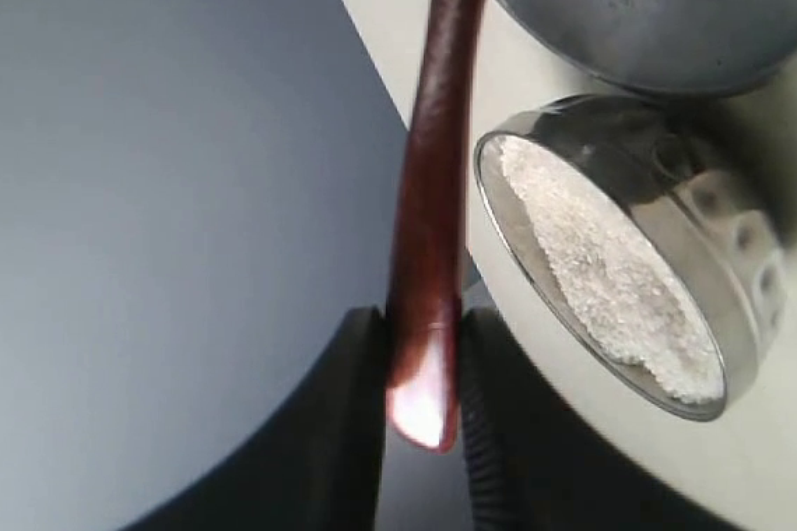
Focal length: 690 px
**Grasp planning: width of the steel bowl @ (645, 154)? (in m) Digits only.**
0.115

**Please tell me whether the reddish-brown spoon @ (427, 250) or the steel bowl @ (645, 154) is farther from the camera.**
steel bowl

